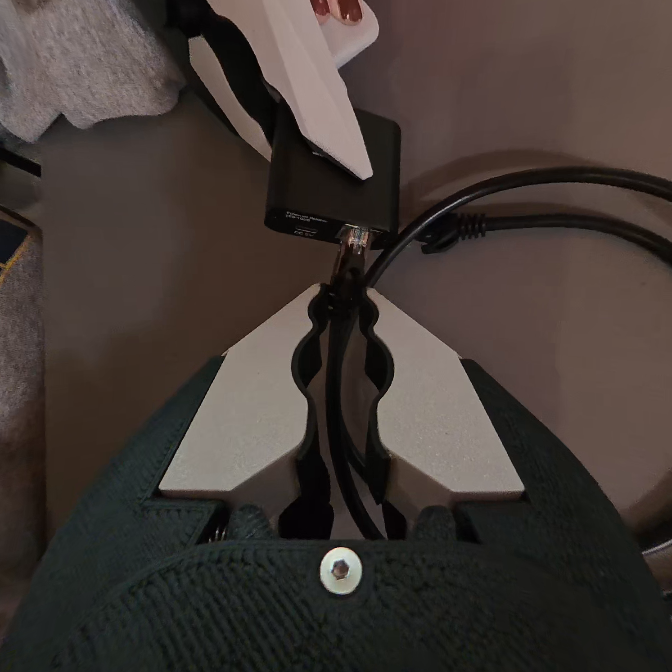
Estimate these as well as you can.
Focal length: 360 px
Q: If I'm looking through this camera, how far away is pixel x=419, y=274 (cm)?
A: 16.5 cm from the camera.
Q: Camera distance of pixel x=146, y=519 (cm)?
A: About 6.3 cm.
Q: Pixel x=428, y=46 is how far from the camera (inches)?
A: Somewhere near 6.9 in.
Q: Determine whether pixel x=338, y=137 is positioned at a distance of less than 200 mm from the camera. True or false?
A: True
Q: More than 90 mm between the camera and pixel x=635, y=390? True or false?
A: True
